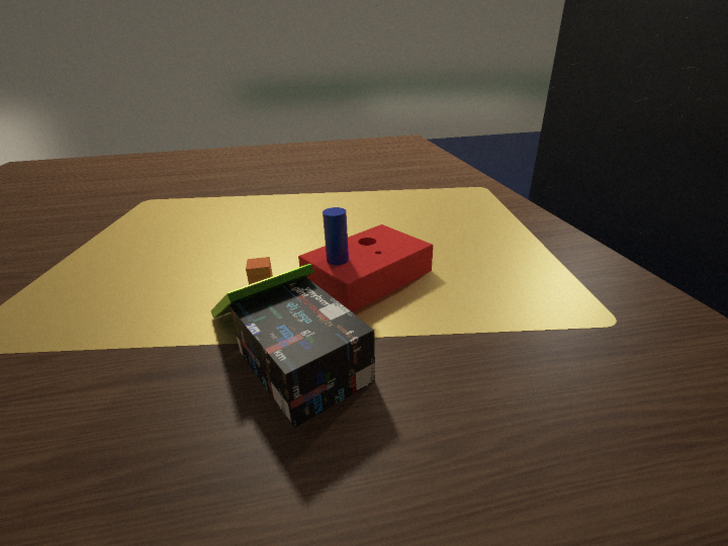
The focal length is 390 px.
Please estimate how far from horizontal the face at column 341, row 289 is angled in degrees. ~90 degrees
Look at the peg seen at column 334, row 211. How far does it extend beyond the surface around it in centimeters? ~3.8cm
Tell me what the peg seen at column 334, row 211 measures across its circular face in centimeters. ~1.7cm
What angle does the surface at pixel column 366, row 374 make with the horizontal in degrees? ~90 degrees
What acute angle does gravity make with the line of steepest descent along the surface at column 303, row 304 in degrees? ~90 degrees
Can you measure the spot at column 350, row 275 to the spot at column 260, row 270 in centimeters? ~7.1cm
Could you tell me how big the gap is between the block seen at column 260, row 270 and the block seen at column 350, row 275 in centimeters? ~2.2cm
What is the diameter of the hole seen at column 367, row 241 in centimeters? ~1.5cm
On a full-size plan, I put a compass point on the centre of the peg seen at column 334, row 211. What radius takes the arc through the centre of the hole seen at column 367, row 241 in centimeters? ~3.8cm
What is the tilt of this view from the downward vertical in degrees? ~60 degrees
